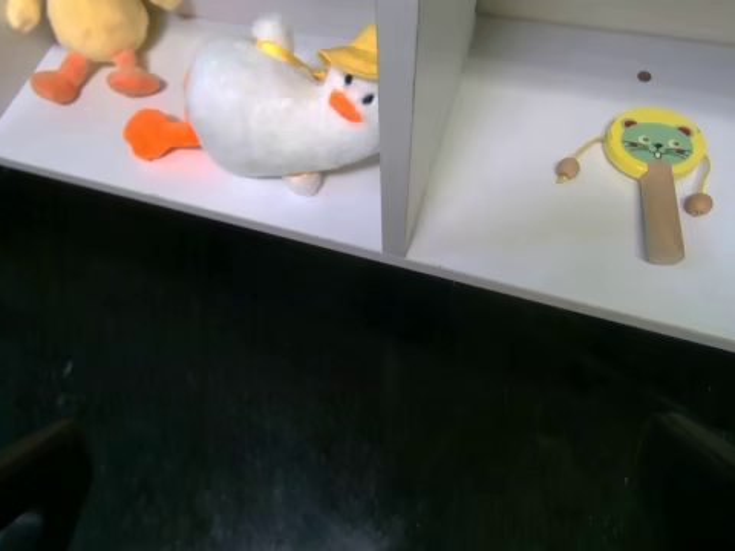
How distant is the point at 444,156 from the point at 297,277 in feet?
0.462

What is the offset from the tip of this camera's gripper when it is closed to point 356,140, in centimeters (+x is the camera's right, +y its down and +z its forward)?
(0.1, -10.1, 15.9)

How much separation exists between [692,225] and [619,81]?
10.6cm

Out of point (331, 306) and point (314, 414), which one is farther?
point (331, 306)

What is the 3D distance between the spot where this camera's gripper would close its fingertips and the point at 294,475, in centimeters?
24.5

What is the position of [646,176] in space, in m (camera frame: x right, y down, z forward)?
(0.153, -0.054, 0.288)

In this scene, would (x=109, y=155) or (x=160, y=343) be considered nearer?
(x=109, y=155)

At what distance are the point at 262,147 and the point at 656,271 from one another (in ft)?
0.713

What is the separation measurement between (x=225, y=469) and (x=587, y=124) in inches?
12.40

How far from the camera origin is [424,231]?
0.949 ft

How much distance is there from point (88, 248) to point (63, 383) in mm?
111

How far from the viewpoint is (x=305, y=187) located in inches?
11.65

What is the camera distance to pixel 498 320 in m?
0.358

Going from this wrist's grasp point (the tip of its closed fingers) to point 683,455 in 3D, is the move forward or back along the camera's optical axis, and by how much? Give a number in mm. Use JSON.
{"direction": "back", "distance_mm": 17}

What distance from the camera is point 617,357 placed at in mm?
344

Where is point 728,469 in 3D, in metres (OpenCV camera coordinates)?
(0.050, 0.027, 0.074)

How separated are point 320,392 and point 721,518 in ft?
0.934

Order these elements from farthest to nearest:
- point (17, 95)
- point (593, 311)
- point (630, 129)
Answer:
point (17, 95) > point (630, 129) > point (593, 311)

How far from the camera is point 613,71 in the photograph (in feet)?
1.088

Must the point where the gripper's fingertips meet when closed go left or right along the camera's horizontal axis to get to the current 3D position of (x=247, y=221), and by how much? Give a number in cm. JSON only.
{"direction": "left", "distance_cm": 6.6}

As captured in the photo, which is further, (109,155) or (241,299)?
(241,299)

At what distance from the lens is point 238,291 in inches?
14.74

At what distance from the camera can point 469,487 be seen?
1.031ft

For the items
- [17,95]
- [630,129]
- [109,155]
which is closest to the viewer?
[630,129]

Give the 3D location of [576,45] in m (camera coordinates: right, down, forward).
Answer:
(0.137, -0.152, 0.342)

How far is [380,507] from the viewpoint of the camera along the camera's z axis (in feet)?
1.018

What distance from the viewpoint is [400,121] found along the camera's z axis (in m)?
0.192
